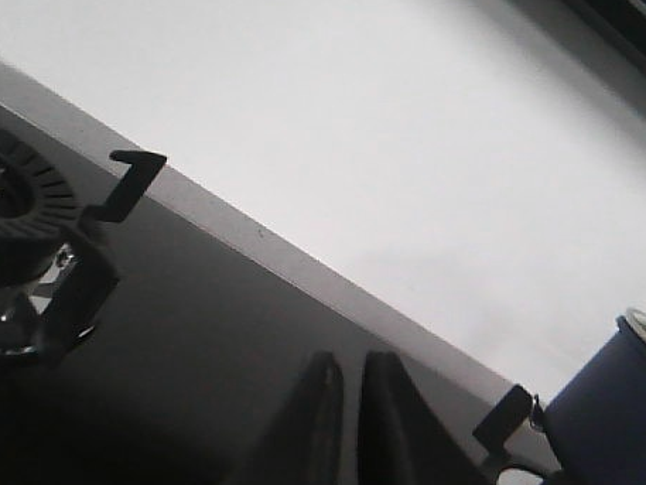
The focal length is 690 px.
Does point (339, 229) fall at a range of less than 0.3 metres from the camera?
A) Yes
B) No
B)
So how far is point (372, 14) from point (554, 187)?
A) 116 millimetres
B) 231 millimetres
B)
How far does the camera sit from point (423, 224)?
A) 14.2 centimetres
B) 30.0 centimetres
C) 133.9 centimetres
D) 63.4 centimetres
D)
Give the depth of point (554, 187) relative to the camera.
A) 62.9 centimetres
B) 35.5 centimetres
A)
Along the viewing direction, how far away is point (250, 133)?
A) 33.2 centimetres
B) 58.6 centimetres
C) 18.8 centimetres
B)
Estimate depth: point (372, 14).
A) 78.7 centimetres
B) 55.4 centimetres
B)
